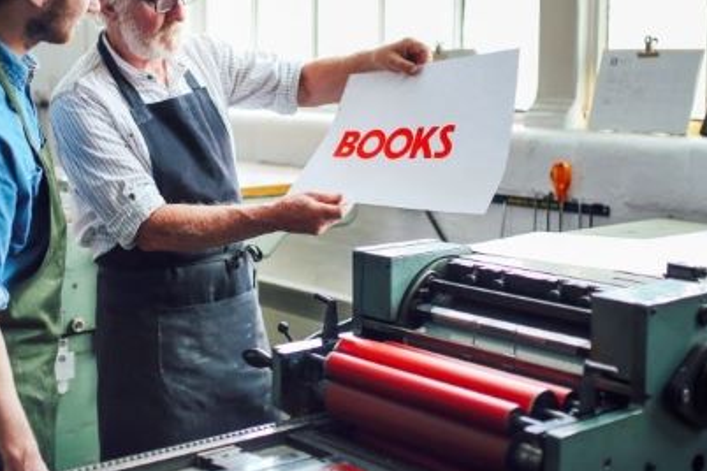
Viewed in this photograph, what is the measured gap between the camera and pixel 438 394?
143 centimetres

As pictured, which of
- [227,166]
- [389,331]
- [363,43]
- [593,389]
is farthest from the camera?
[363,43]

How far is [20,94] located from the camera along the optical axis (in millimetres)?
1624

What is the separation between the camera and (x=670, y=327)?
4.63ft

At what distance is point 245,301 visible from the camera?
7.08 feet

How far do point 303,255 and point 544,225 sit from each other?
1.10 m

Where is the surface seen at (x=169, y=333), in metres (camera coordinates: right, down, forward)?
(-0.33, 0.18, 2.05)

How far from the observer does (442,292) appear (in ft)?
5.62

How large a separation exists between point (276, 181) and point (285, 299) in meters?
0.56

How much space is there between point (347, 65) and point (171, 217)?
0.50m

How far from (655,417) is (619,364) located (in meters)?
0.08

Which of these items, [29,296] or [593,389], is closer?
[593,389]

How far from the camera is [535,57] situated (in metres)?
3.23

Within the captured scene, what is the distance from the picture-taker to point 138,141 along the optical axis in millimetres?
1997

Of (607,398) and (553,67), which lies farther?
(553,67)

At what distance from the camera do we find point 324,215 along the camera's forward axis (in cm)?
183

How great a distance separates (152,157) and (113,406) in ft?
1.60

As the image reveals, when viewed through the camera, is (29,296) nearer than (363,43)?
Yes

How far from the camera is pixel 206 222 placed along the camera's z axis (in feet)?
6.21

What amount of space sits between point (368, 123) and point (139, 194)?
0.41 m

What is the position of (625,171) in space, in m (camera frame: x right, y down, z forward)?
(0.64, -0.15, 2.72)

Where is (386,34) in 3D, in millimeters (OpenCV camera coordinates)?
(103, -640, 3592)

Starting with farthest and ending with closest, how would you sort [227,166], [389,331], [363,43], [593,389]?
[363,43] > [227,166] > [389,331] > [593,389]
